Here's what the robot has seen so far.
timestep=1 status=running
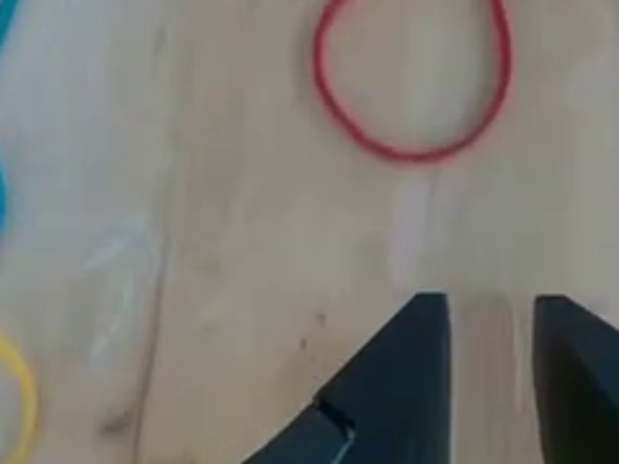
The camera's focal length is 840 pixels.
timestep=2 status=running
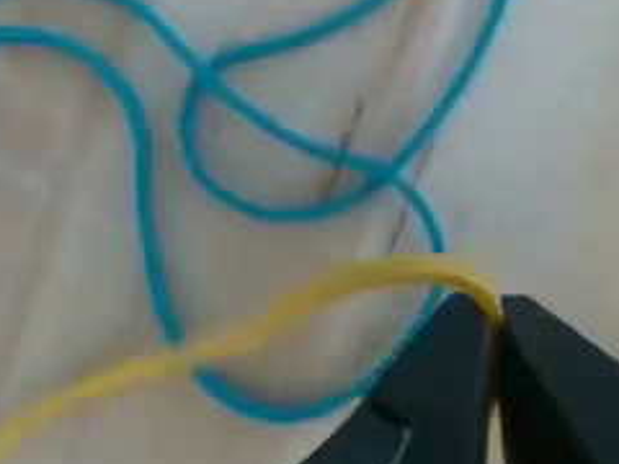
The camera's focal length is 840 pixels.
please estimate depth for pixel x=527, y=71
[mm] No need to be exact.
131

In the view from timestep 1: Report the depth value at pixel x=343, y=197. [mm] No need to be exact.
168

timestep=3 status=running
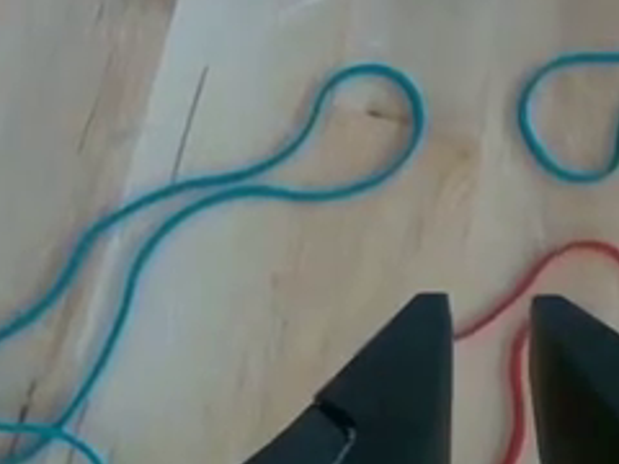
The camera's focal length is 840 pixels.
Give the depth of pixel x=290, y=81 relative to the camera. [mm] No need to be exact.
229

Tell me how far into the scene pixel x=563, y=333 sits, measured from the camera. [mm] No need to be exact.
90

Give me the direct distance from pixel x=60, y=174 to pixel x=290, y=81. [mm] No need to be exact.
63

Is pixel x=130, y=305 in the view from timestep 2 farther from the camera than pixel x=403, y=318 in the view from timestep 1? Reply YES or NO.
YES

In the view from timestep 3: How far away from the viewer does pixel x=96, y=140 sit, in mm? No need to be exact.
219

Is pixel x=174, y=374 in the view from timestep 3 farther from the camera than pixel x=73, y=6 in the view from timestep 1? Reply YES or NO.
YES

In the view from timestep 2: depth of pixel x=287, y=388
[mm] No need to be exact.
133

